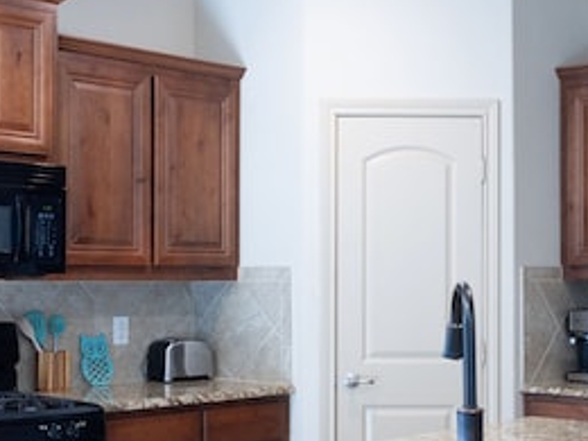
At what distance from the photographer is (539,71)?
15.1 ft

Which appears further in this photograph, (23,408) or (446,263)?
(446,263)

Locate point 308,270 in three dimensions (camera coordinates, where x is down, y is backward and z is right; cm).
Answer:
(20, -439, 6)

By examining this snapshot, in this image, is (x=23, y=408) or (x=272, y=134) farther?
(x=272, y=134)

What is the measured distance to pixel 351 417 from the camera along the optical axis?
4352mm

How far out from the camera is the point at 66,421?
3.54 meters

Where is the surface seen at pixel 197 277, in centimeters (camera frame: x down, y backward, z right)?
(23, -451, -39)

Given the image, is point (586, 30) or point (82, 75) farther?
point (586, 30)

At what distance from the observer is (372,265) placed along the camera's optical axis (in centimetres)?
441

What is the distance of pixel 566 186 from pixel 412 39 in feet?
2.95

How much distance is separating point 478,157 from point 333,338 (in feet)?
3.00

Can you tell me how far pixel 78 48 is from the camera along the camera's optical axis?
13.4 feet

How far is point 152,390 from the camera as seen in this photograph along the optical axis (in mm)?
4263

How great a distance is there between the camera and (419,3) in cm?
447

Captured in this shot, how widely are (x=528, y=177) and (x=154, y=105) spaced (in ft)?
4.94

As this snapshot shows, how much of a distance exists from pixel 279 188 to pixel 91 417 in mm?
1329

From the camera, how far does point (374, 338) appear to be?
4.39 m

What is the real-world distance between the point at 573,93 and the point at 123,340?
210 cm

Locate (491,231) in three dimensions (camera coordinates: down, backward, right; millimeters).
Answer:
(46, -4442, 779)

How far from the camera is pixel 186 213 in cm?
448

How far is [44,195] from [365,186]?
1283 millimetres
